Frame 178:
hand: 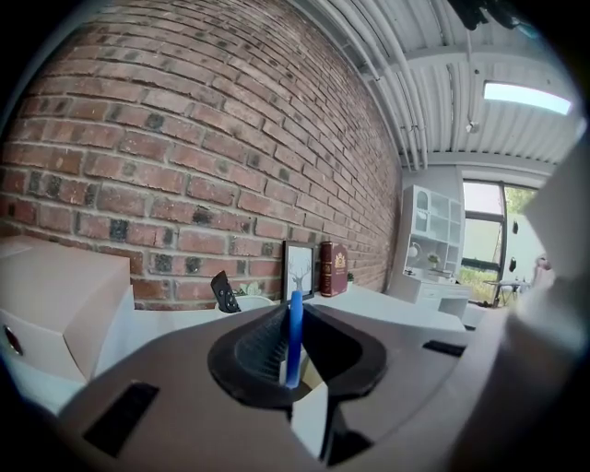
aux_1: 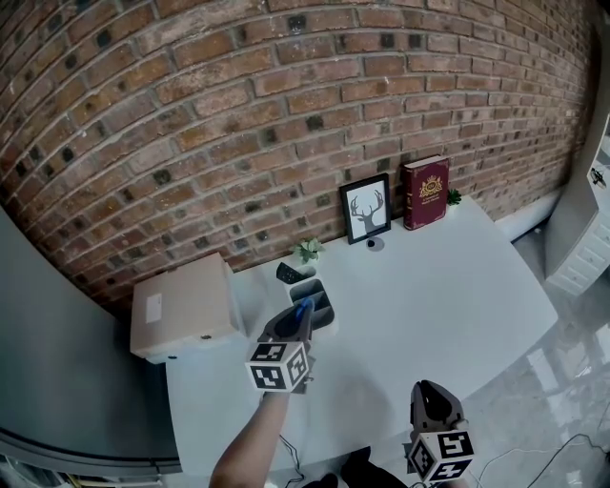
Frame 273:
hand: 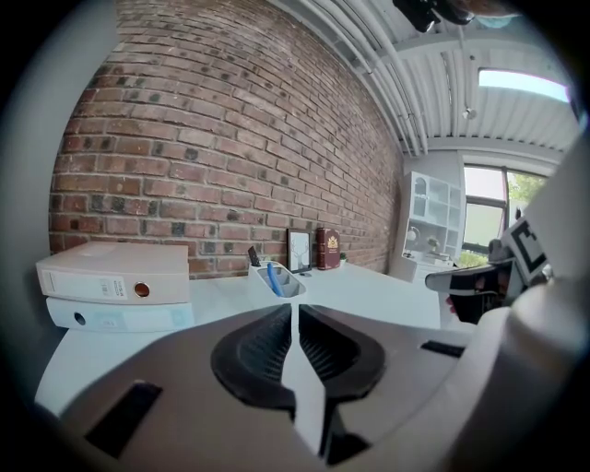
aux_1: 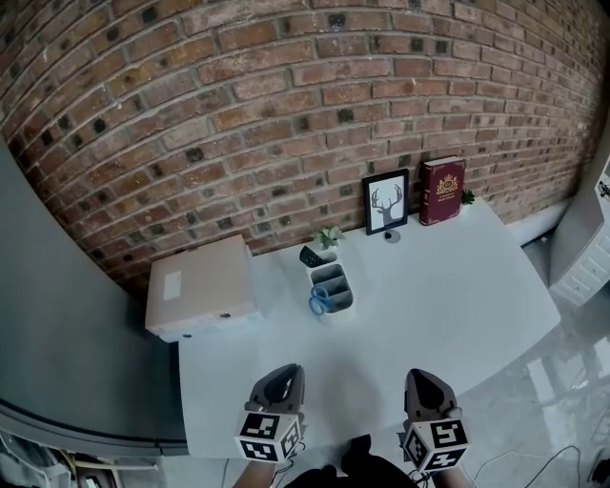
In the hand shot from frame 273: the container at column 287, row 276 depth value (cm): 37
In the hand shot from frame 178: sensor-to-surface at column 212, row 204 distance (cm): 29
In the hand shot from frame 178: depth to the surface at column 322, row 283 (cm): 56
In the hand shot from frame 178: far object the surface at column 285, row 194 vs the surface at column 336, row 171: surface at column 336, row 171
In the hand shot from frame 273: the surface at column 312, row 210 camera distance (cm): 72
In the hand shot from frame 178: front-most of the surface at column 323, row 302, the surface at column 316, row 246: surface at column 323, row 302
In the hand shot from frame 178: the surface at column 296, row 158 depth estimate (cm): 44
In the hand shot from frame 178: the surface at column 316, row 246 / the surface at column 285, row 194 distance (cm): 25
